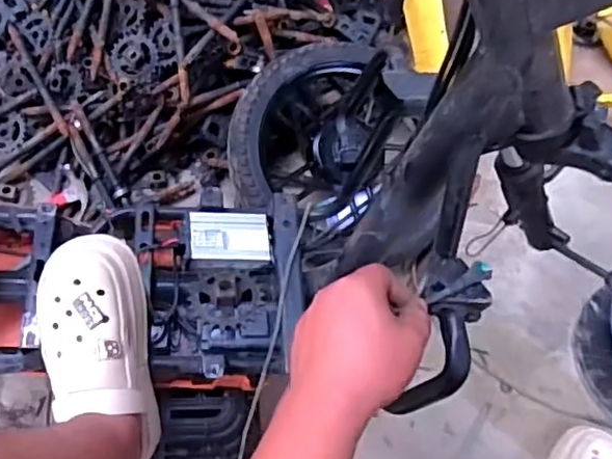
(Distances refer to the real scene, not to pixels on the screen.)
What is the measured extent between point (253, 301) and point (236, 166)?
1.150ft

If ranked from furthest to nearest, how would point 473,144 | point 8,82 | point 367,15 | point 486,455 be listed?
point 367,15, point 8,82, point 486,455, point 473,144

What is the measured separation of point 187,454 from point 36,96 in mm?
727

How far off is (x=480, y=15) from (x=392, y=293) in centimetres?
19.8

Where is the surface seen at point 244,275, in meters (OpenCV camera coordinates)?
(-0.078, 0.057, 0.775)

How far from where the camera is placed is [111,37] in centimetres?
114.3

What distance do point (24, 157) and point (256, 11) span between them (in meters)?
0.496

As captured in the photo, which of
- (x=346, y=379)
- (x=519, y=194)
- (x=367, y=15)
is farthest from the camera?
(x=367, y=15)

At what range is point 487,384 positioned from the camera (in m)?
1.072

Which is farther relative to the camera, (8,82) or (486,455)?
(8,82)

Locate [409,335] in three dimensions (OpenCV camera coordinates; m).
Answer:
(0.065, 0.071, 0.441)

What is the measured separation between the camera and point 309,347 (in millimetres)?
428

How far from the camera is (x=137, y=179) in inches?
44.42

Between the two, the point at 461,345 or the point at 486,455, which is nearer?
the point at 461,345

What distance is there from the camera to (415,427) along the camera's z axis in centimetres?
101.5

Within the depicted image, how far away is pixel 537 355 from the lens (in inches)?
43.50

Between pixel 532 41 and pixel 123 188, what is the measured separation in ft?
2.619

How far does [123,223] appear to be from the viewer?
0.787 m

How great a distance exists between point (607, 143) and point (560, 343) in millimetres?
682

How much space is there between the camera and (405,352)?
0.429m

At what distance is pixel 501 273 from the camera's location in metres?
1.151

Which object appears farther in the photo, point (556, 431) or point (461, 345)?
point (556, 431)

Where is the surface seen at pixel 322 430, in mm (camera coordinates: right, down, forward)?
(8, 119, 383)
